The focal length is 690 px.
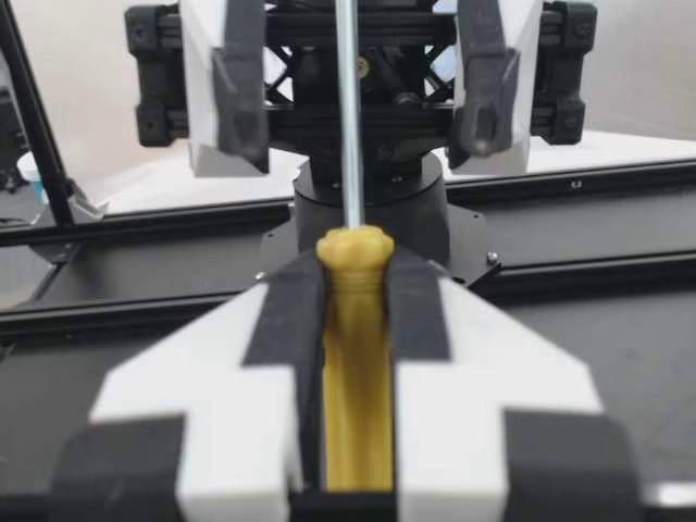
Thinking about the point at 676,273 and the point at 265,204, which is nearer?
the point at 676,273

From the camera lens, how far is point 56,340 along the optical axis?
57.8 cm

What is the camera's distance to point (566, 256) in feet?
1.933

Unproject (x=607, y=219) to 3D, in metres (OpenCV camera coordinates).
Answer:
(0.257, -0.051, 0.676)

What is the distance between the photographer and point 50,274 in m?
0.684

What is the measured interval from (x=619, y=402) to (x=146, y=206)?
0.528 metres

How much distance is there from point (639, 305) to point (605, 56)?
35.0cm

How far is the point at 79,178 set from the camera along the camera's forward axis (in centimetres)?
73.8

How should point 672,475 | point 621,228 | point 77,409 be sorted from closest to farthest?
point 672,475 → point 77,409 → point 621,228

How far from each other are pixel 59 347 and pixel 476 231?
1.211 feet

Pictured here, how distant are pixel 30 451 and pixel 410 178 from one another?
0.338 metres

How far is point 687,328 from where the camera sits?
1.695 ft

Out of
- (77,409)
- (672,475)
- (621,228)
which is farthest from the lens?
(621,228)

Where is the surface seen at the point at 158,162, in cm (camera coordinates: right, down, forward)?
(-21.5, -12.5, 79.9)

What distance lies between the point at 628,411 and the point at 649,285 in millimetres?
162

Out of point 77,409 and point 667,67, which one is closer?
point 77,409

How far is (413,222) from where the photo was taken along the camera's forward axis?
53.5 cm

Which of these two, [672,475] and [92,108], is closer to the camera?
[672,475]

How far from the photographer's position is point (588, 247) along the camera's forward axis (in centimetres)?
63.1

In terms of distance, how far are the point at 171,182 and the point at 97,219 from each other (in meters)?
0.100

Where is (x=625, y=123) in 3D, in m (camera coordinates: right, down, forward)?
(0.327, -0.172, 0.804)

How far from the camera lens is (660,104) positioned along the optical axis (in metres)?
0.783

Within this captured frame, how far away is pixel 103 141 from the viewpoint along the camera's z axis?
0.749 metres
